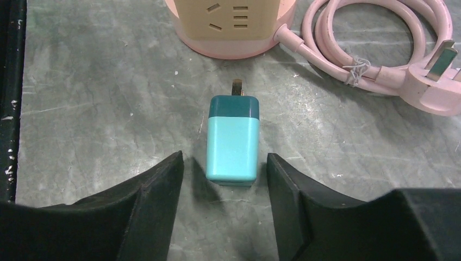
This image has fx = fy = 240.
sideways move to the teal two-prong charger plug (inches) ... right: 0.2
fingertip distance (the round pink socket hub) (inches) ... 3.1
